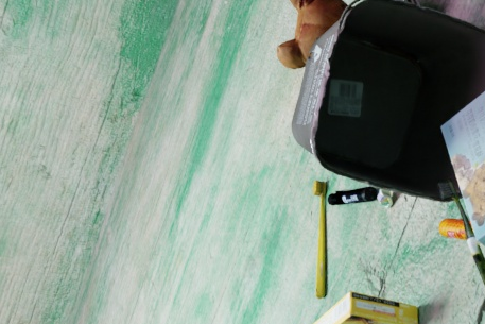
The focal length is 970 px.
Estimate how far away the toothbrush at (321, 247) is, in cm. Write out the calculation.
Opposite edges: (320, 180), (319, 299)
Physical size across the line of sight ≈ 16.9 cm
Apparent size = √((320 - 319)² + (299 - 180)²) = 119 px
Distance from the camera = focal length × physical size / apparent size = 970 × 16.9 / 119 = 137.8 cm
